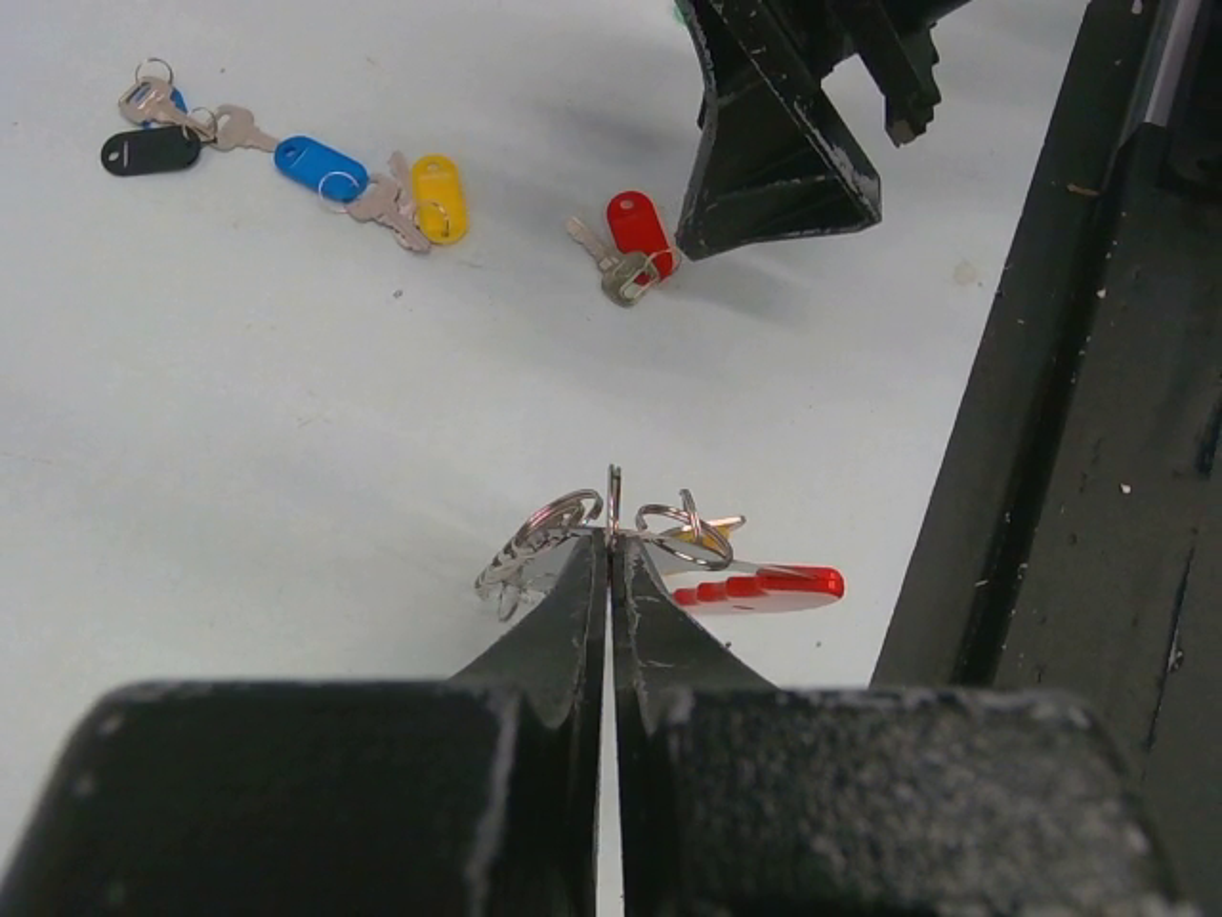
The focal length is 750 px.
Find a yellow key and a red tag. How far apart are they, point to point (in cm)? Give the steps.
Yellow key: pixel (434, 176), depth: about 34.2 cm
Red tag: pixel (634, 220), depth: about 33.6 cm
Gap in the image plane: about 9.5 cm
Depth gap = 34.2 - 33.6 = 0.6 cm
Straight-line distance = sqrt(gap in the image plane^2 + depth gap^2) = sqrt(9.5^2 + 0.6^2) = 9.5 cm
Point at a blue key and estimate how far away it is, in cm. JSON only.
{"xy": [302, 161], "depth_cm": 34.4}
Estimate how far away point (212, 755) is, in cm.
3.3
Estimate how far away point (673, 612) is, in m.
0.103
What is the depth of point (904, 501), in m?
0.308
